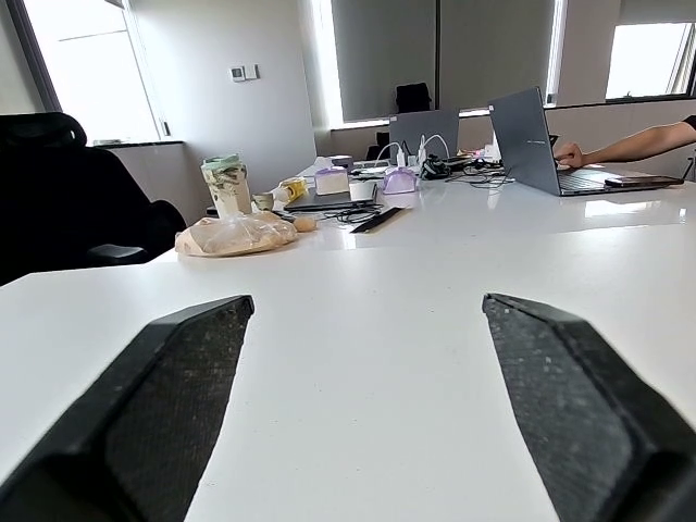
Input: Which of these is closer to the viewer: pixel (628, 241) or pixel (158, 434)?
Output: Of pixel (628, 241) and pixel (158, 434), the shallower in depth is pixel (158, 434).
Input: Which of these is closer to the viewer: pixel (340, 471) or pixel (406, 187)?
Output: Of pixel (340, 471) and pixel (406, 187), the shallower in depth is pixel (340, 471).
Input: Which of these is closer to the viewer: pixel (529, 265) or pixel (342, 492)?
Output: Of pixel (529, 265) and pixel (342, 492), the shallower in depth is pixel (342, 492).
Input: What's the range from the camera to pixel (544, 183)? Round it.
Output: The camera sees pixel (544, 183) at a depth of 30 inches.
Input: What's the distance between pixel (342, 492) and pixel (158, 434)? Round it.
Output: In the real scene, pixel (342, 492) and pixel (158, 434) are separated by 6 inches, point to point.
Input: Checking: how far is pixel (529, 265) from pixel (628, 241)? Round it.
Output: Pixel (529, 265) and pixel (628, 241) are 7 inches apart.
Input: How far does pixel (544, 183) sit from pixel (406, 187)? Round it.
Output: A straight line from pixel (406, 187) to pixel (544, 183) would be 13 inches long.
